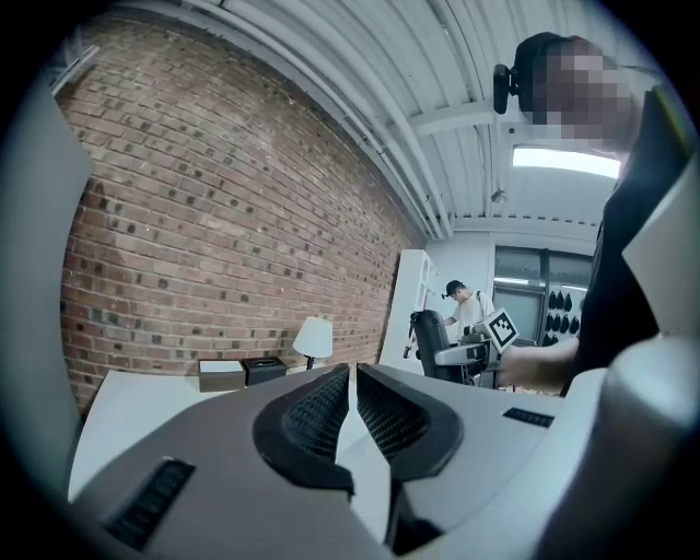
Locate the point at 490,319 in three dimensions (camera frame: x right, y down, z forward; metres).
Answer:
(0.265, 0.076, 0.249)

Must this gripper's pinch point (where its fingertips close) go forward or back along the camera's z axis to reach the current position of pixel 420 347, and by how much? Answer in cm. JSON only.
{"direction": "forward", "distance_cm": 17.7}

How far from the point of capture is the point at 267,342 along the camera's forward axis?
2.720 feet

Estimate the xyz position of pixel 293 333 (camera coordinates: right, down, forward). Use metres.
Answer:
(-0.338, 0.328, 0.958)

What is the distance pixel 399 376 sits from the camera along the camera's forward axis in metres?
0.089

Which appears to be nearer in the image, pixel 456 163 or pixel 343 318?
pixel 343 318

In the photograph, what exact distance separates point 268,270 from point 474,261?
9.154ft

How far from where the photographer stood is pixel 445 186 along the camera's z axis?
6.225ft

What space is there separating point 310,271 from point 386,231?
1.035 meters

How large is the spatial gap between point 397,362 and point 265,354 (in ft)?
4.307

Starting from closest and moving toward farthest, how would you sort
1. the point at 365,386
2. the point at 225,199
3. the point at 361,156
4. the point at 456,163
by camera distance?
the point at 365,386 < the point at 225,199 < the point at 361,156 < the point at 456,163

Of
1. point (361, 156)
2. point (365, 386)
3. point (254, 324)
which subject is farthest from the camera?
point (361, 156)

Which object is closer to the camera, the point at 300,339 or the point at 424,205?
the point at 300,339

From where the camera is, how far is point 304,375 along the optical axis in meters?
0.094

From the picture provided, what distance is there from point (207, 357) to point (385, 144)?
1.895 m

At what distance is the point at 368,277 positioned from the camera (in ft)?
4.912

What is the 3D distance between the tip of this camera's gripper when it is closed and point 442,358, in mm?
220

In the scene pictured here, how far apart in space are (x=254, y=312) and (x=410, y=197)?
1.948m

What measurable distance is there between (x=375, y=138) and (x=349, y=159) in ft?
1.045

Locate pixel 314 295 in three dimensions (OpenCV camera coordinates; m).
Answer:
(-0.225, 0.106, 1.059)

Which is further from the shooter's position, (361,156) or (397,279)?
(397,279)

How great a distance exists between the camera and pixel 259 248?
2.510 feet

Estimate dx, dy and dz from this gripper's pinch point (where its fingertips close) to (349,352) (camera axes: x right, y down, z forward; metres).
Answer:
(-0.003, 0.596, 1.280)

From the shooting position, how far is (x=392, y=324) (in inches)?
67.66

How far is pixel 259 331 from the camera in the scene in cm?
79.5

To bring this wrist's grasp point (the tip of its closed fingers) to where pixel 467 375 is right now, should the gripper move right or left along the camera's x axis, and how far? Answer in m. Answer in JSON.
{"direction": "right", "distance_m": 0.236}

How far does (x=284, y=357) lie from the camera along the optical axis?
36.06 inches
